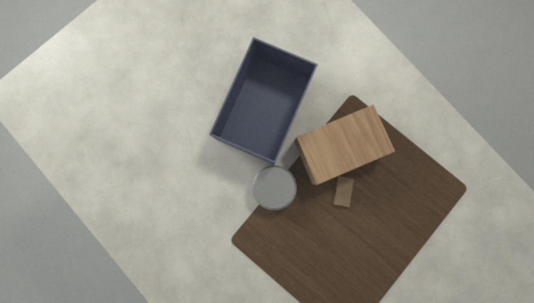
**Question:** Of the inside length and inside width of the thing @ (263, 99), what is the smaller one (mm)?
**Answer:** 121 millimeters

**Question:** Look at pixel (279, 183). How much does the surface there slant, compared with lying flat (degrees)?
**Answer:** 0 deg

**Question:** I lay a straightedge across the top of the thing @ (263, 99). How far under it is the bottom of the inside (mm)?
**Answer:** 81 millimeters

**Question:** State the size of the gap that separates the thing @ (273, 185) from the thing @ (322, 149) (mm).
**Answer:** 30 millimeters

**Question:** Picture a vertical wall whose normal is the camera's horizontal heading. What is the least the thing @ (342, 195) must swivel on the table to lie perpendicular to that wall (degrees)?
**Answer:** 14 deg

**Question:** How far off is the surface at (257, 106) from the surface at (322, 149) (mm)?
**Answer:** 165 millimeters

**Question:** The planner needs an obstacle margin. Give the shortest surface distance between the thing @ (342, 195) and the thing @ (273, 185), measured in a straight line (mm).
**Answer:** 79 millimeters

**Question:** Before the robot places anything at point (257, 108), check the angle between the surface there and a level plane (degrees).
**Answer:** 0 deg

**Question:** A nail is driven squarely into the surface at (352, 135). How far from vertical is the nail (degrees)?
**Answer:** 0 deg

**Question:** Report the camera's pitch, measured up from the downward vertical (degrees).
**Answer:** 5 deg

